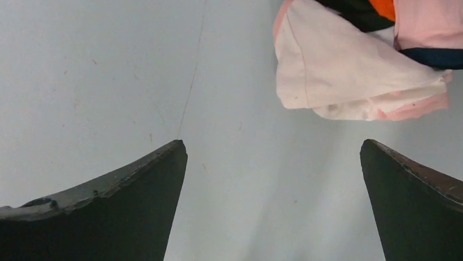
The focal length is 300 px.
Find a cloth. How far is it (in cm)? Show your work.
Pixel: (344, 75)
Endpoints: (274, 40), (418, 116)
Apparent size = √((418 − 274)² + (116 − 40)²) = 163 px
True size ≈ 16.7 cm
Distance = focal length × true size ÷ apparent size = 300 × 16.7 ÷ 163 = 30.7 cm
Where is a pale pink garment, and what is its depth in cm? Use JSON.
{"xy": [457, 0], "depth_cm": 26.4}
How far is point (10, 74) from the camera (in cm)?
35.6
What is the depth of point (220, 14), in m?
0.34
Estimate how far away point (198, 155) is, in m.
0.35
